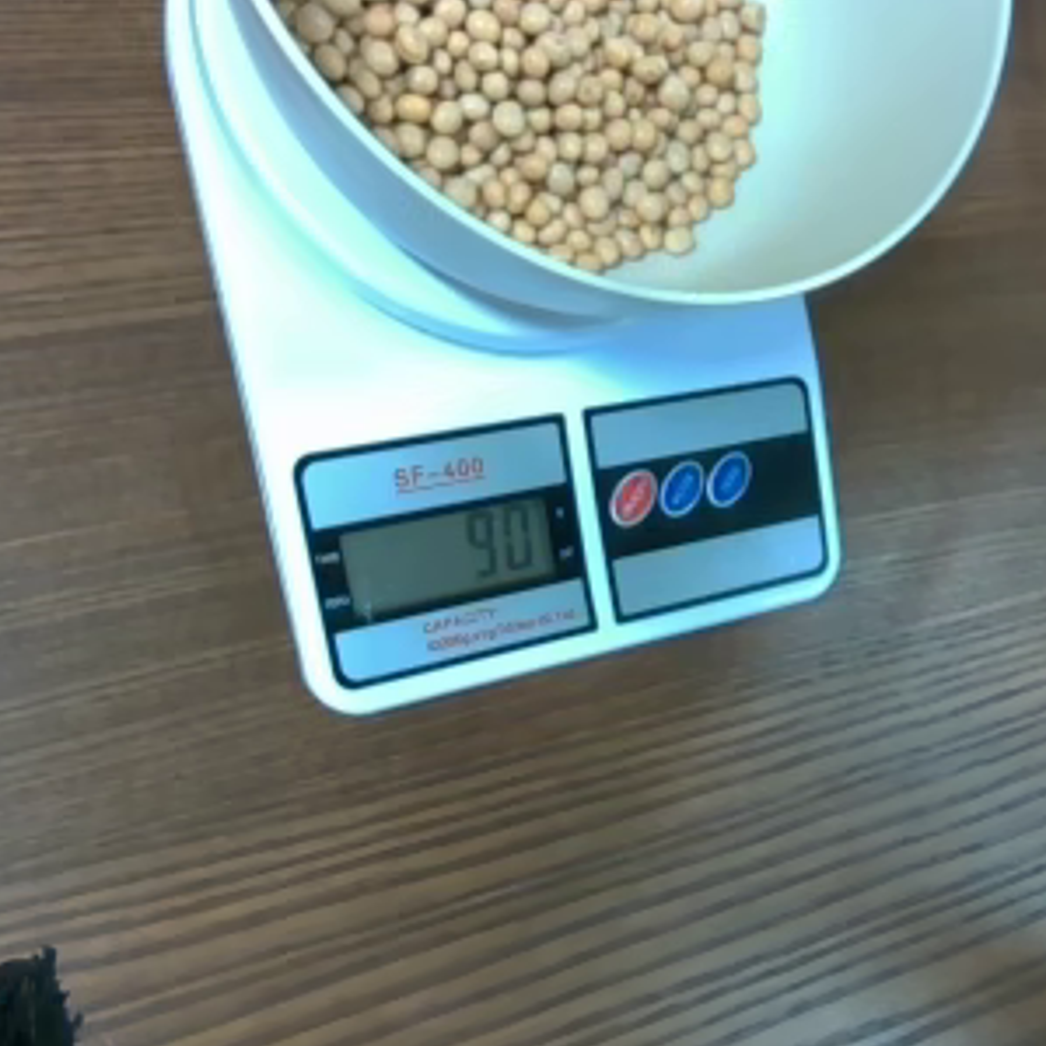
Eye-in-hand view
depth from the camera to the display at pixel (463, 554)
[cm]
27.5 cm

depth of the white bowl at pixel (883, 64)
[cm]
26.0 cm

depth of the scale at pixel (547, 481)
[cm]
28.3 cm

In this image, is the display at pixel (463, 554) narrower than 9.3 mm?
Nope

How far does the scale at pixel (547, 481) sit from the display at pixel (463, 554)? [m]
0.028 m

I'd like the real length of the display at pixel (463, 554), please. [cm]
5.1 cm

